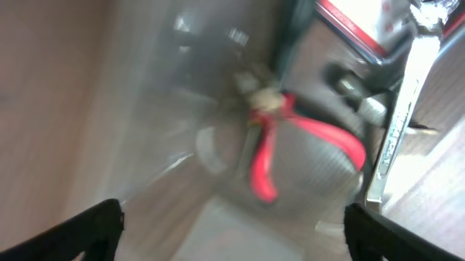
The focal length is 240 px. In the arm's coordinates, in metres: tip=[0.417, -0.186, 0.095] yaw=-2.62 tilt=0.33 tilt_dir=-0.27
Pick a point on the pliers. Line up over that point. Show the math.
Pliers: at (336, 136)
Going straight down, the gripper lands at: (259, 152)
Error right in the picture ~ 0.052 m
Error up in the picture ~ 0.016 m
Picture right, in the arm's axes = (cos(yaw), sin(yaw)) = (cos(-2.62), sin(-2.62)) = (-0.867, -0.498)
Picture up, in the arm's axes = (-sin(yaw), cos(yaw)) = (0.498, -0.867)
Move = error right * picture right + error up * picture up = 0.052 * (-0.867, -0.498) + 0.016 * (0.498, -0.867) = (-0.037, -0.040) m
Target = tip + move = (0.417, -0.186) + (-0.037, -0.040) = (0.380, -0.226) m
Length of the move = sqrt((-0.037)**2 + (-0.040)**2) = 0.054 m
Lined up already (within 0.02 m)? 0.054 >= 0.02, so no
